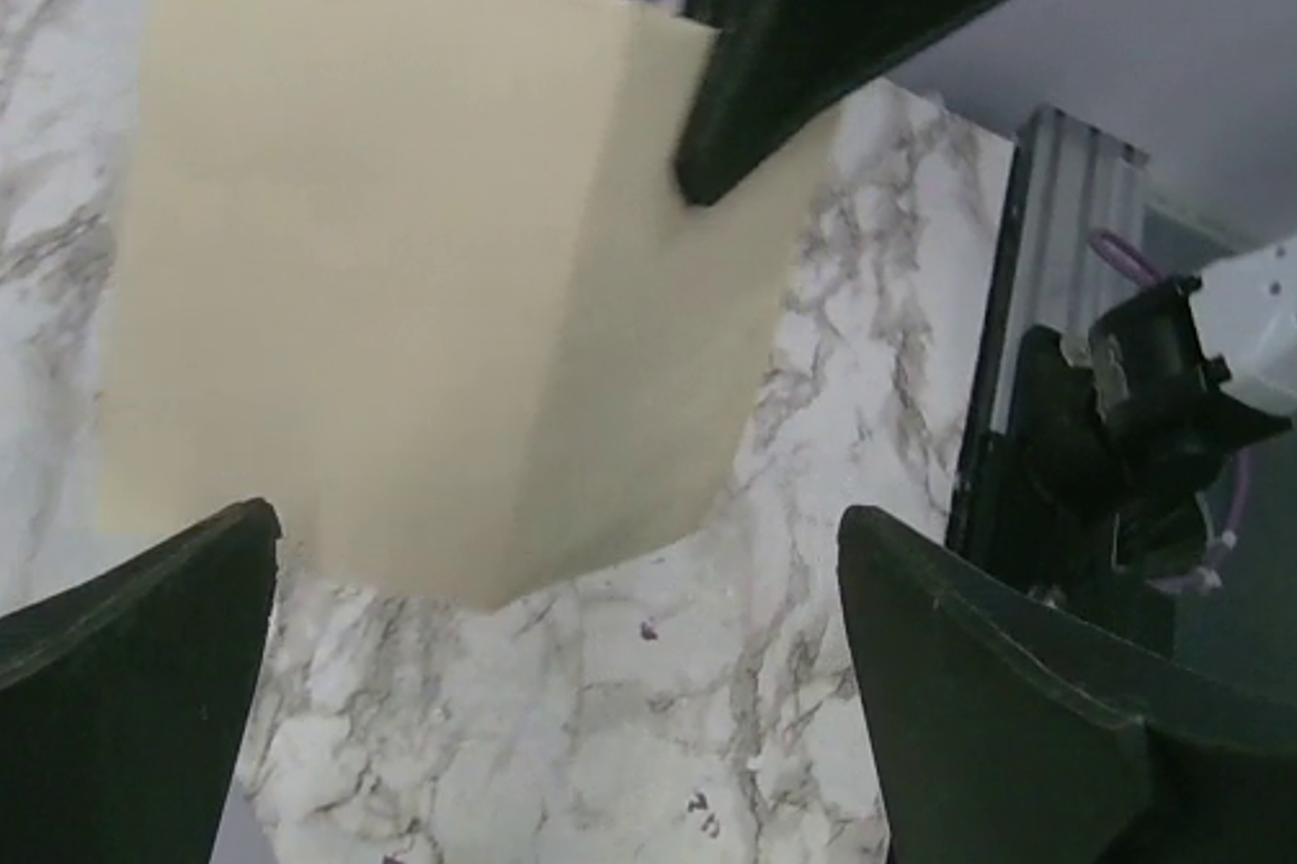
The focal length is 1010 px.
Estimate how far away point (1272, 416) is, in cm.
45.5
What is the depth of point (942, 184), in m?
0.691
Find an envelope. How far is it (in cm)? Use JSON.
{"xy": [429, 313], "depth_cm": 16.4}
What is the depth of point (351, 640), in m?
0.445
